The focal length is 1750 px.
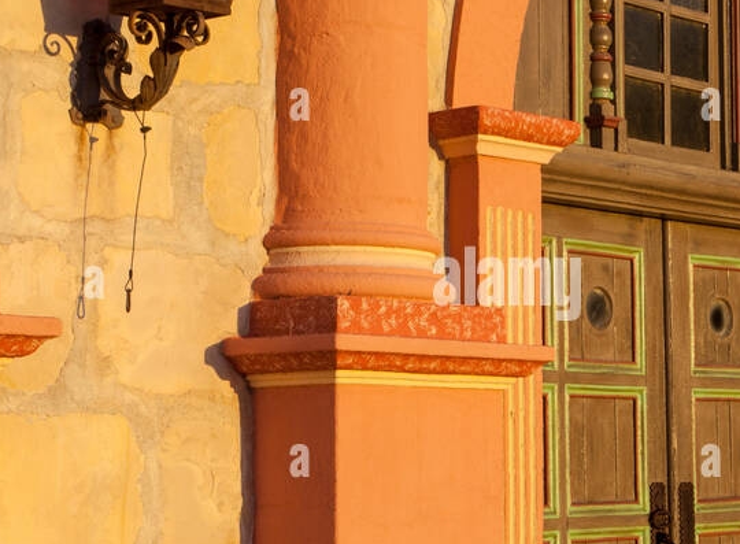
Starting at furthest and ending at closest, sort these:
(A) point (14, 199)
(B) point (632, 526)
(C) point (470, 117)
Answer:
(B) point (632, 526), (C) point (470, 117), (A) point (14, 199)

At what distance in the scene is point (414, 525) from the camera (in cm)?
443

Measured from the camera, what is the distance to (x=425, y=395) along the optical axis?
4481mm

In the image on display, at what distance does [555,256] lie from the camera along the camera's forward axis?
5.61 m

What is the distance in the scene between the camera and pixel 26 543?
4.03 metres

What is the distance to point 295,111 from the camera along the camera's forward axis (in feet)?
15.0

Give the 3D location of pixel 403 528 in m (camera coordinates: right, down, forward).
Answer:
(0.08, 0.65, 4.40)

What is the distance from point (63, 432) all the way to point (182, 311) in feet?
1.48

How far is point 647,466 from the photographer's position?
5.86 metres

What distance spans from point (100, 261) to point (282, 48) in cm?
79

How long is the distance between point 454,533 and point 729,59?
257 centimetres

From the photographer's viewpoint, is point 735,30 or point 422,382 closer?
point 422,382

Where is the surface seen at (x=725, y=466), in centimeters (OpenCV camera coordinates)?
(127, 70, 618)

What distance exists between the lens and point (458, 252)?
195 inches

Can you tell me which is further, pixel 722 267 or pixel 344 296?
pixel 722 267

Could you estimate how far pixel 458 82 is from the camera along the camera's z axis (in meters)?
4.98

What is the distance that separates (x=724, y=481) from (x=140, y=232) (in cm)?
273

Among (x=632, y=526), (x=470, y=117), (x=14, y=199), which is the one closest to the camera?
(x=14, y=199)

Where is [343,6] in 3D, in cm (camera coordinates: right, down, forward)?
(-7, -69, 457)

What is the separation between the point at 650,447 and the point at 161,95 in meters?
2.41

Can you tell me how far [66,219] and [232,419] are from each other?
67 centimetres

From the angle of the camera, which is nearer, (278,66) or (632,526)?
(278,66)

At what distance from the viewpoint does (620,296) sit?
581 centimetres
